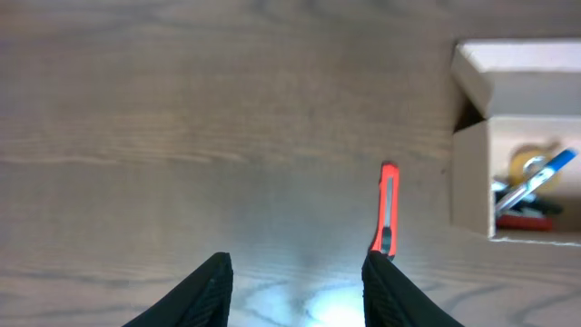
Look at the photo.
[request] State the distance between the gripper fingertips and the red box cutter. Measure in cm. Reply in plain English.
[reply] That's about 36.7 centimeters.
